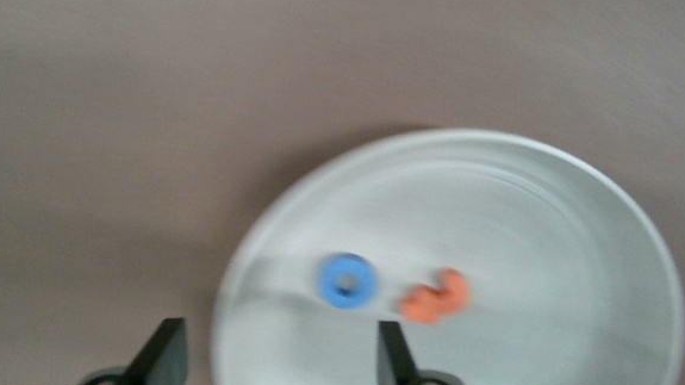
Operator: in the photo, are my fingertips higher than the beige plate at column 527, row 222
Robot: no
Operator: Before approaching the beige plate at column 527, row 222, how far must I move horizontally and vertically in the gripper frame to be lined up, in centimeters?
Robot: right 10.3 centimeters, then up 3.5 centimeters
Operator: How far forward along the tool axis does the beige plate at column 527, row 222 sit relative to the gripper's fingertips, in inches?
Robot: 1.5 inches
